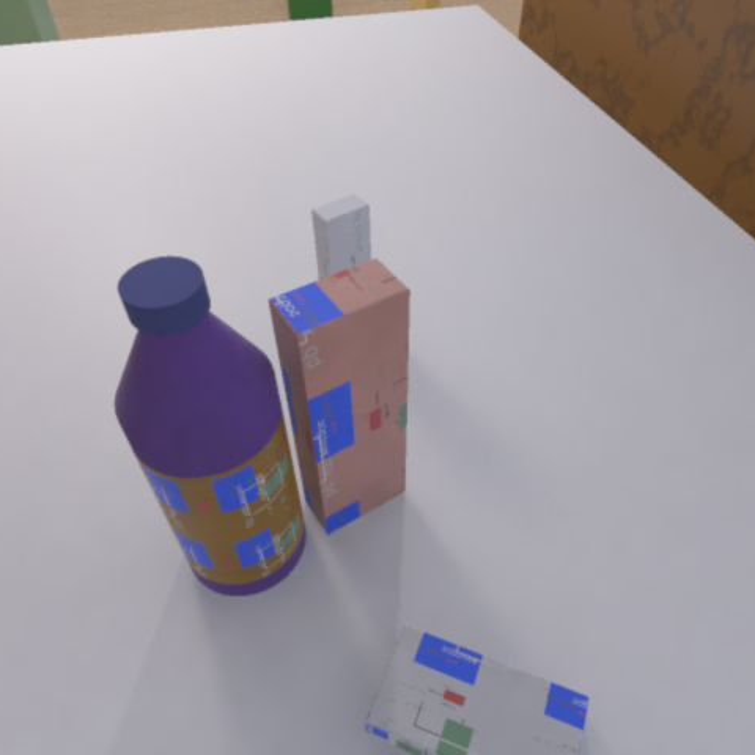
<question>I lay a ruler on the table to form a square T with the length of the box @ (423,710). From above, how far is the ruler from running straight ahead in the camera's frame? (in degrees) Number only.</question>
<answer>23</answer>
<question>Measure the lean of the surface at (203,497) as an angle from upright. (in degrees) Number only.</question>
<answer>0</answer>
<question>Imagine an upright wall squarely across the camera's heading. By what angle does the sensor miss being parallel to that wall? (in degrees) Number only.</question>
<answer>47</answer>
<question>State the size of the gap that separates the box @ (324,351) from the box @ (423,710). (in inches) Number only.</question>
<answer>2.9</answer>
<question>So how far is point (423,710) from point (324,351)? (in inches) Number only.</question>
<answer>6.7</answer>
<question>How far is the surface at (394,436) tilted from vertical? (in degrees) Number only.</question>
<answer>0</answer>
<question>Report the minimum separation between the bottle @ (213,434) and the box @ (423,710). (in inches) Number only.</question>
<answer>2.9</answer>
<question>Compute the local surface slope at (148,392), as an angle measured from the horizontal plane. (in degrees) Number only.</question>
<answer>62</answer>
